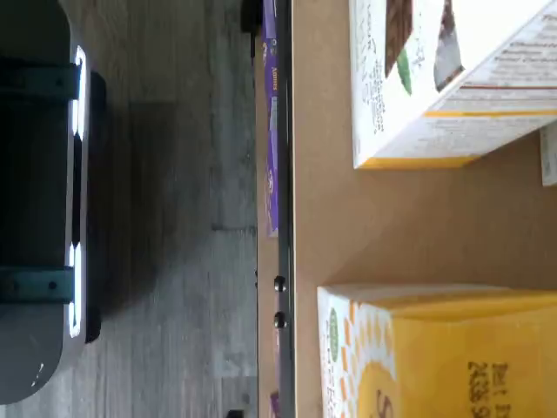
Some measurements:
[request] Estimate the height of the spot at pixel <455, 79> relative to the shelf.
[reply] It's 4.9 inches up.
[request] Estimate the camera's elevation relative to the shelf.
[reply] It's 9.9 inches up.
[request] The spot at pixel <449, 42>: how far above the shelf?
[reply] Its height is 4.9 inches.
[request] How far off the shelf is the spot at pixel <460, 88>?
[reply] Its height is 4.7 inches.
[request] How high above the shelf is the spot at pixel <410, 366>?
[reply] It's 5.3 inches up.
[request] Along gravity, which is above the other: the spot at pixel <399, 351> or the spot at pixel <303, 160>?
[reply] It's the spot at pixel <399, 351>.
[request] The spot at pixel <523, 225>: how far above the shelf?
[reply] Its height is 0.0 inches.
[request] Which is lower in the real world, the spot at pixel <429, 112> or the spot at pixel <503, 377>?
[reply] The spot at pixel <429, 112> is lower.
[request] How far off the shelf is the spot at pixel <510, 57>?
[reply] It's 5.5 inches up.
